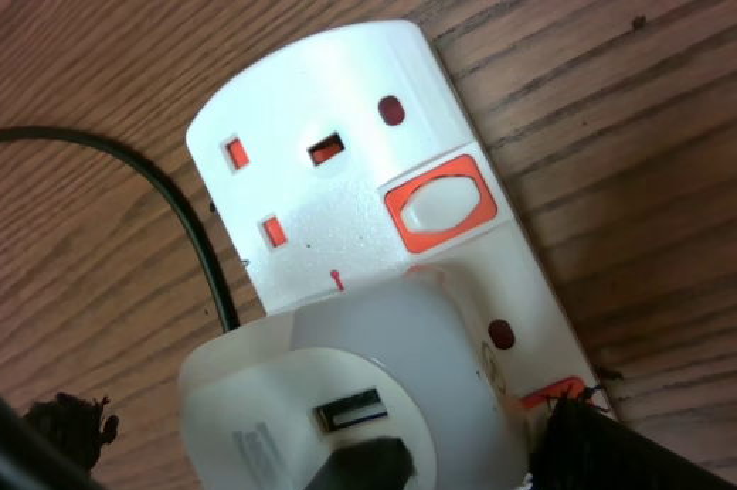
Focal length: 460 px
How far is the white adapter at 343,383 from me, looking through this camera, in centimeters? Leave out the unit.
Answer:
7.7
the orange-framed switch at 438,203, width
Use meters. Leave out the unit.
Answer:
0.021
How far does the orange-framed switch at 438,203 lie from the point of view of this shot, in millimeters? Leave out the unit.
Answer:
101
